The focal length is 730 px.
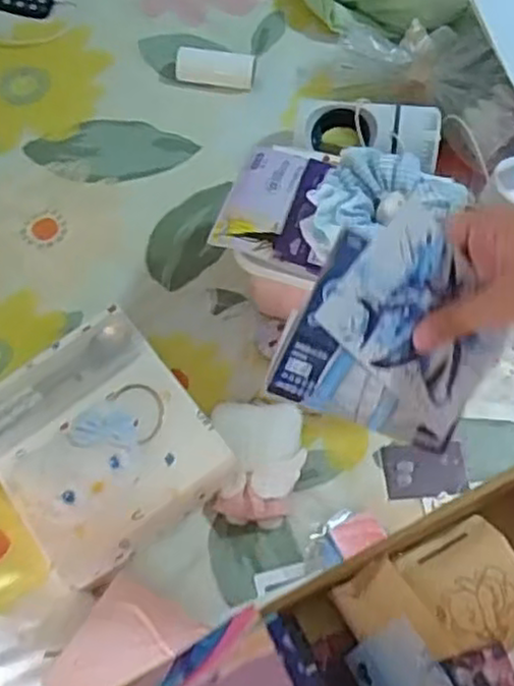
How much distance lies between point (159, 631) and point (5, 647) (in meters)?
0.152

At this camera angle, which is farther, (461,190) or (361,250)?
(461,190)

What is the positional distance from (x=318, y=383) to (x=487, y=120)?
0.556 meters

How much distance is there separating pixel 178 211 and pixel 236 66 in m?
0.237

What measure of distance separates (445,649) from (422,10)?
0.814 meters

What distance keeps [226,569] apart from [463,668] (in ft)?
1.279

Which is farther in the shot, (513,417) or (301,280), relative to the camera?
(513,417)

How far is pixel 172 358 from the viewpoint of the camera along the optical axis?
31.67 inches

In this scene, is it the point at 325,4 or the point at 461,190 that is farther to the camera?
the point at 325,4

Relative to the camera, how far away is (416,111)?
838 millimetres

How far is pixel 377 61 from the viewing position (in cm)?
91.2

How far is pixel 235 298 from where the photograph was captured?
0.842 m

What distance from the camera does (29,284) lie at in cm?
84.4

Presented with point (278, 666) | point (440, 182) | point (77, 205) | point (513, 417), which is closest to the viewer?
point (278, 666)

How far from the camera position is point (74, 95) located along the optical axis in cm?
95.3

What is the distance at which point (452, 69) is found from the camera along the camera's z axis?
2.889 feet

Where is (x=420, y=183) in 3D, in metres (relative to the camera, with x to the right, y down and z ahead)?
(0.149, -0.145, 0.663)

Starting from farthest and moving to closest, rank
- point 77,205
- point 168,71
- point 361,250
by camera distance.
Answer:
point 168,71
point 77,205
point 361,250

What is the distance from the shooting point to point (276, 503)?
28.86 inches

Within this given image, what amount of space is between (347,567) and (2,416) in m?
0.418

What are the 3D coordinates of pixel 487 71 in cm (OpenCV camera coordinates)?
(26.8, -31.7, 84.6)

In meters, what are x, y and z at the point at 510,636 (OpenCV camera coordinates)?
(0.129, 0.149, 0.380)

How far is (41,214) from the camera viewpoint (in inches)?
34.25
